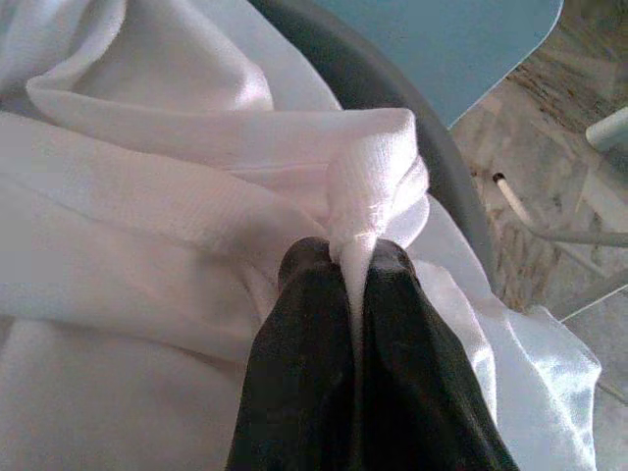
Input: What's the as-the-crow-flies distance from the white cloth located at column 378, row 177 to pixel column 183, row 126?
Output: 5 centimeters
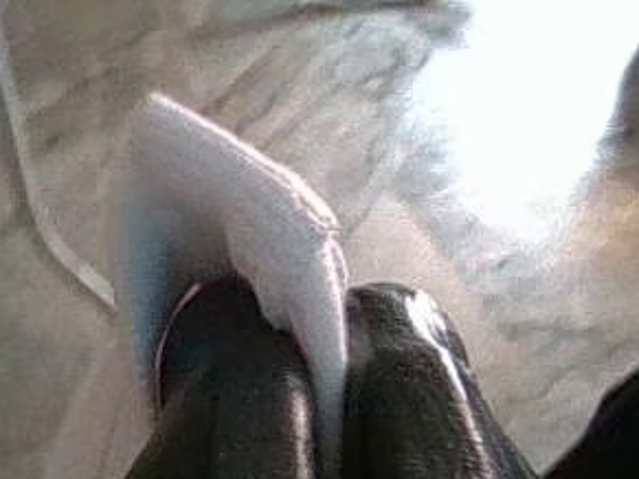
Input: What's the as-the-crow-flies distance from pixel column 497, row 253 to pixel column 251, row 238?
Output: 123 centimeters
